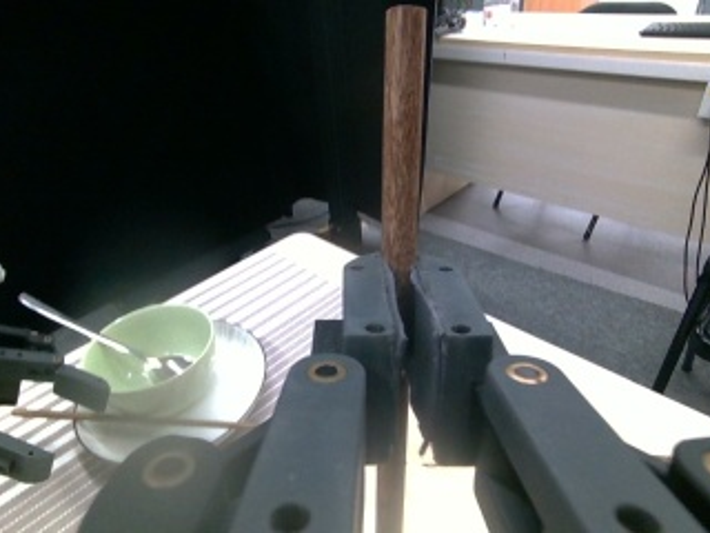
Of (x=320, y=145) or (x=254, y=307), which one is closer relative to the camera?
(x=254, y=307)

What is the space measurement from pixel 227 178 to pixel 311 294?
3.673 ft

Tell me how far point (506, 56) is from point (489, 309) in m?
0.784

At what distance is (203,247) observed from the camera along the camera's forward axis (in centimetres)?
164.7

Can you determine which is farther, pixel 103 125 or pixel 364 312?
pixel 103 125

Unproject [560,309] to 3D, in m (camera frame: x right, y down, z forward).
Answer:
(0.646, 0.136, 1.514)

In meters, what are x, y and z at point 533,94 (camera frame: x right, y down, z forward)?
(0.549, -0.529, 1.476)

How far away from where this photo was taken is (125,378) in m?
0.469

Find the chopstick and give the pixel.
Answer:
(402, 134)

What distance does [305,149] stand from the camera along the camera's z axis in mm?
1799

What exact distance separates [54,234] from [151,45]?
1.843 ft

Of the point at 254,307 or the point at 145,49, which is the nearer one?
the point at 254,307

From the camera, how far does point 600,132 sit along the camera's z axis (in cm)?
139.5

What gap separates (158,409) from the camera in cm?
42.6

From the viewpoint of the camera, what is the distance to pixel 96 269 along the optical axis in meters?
1.374

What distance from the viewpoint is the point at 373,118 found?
152.6 centimetres

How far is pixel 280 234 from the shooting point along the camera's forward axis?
1881 mm

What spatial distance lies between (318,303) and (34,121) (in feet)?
3.183
